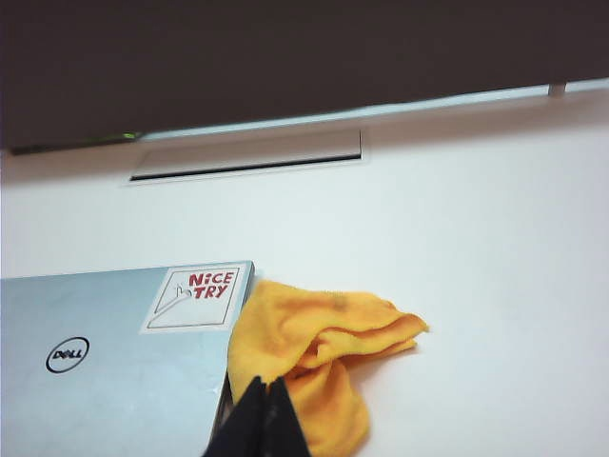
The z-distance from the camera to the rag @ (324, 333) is 0.348 meters.
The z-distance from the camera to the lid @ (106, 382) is 0.381 meters.
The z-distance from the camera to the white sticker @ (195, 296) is 0.445 meters.
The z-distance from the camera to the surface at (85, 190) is 0.691 meters.
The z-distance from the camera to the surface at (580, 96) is 0.670 meters.
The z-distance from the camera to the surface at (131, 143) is 0.801 meters.
